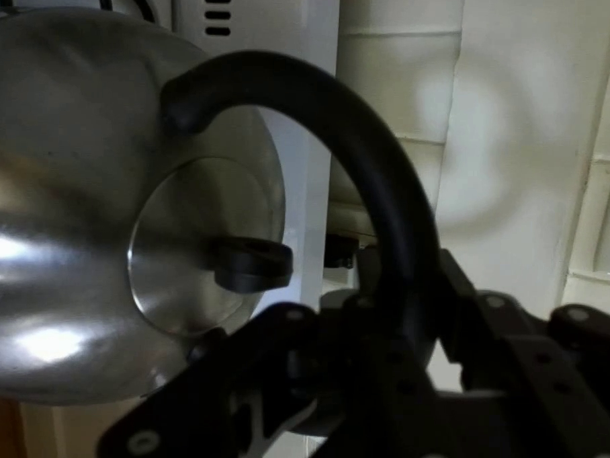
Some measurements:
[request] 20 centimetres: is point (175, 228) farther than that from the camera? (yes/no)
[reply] No
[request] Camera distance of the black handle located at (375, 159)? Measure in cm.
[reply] Along the camera's viewing axis, the black handle located at (375, 159) is 12.8 centimetres out.
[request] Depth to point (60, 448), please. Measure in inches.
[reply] Point (60, 448) appears at a camera distance of 49.3 inches.
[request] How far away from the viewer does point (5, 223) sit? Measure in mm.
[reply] Point (5, 223) is at a depth of 135 millimetres.
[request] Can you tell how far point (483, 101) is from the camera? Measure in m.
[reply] Point (483, 101) appears at a camera distance of 0.365 metres.
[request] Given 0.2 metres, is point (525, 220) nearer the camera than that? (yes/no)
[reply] No
